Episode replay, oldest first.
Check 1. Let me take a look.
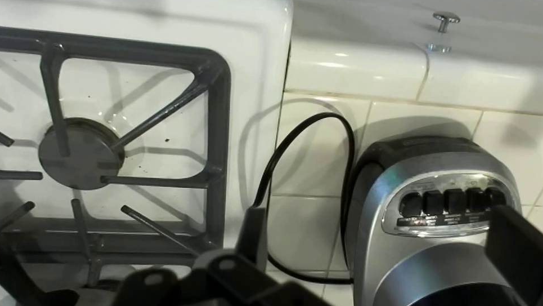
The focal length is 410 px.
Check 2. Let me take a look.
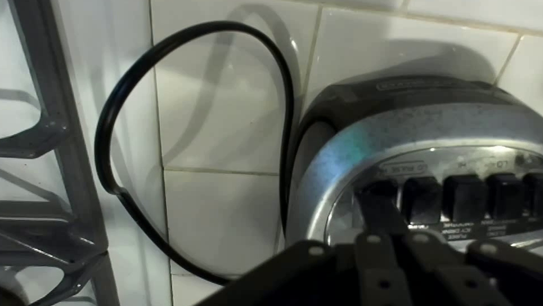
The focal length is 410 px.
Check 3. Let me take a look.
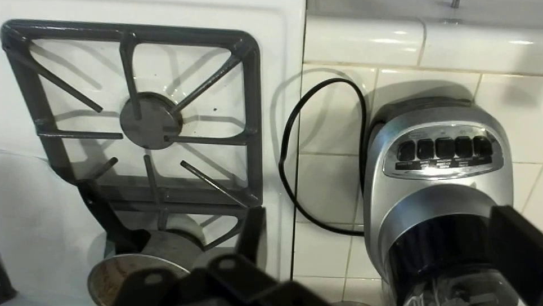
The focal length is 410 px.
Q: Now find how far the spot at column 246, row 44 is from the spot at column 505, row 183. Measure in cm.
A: 29.3 cm
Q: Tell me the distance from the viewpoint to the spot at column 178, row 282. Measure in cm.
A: 10.9 cm
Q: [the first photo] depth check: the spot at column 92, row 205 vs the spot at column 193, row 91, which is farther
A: the spot at column 92, row 205
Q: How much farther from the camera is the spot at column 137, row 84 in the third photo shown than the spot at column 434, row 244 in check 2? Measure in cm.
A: 38.3 cm
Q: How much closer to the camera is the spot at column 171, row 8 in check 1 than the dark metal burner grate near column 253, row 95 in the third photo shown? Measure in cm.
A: 14.7 cm
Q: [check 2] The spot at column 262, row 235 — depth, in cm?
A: 31.4 cm
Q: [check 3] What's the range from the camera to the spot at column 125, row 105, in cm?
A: 49.2 cm
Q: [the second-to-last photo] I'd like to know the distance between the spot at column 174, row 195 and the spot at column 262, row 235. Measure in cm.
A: 7.4 cm
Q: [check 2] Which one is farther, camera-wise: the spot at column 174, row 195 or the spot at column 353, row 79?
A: the spot at column 174, row 195
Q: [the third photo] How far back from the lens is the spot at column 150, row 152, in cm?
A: 55.4 cm
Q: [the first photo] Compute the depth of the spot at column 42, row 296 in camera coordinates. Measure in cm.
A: 39.5 cm
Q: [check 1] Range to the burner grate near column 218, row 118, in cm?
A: 37.1 cm
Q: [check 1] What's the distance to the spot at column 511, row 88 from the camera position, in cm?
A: 37.0 cm
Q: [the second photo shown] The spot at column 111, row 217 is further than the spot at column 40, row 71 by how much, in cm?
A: 8.1 cm
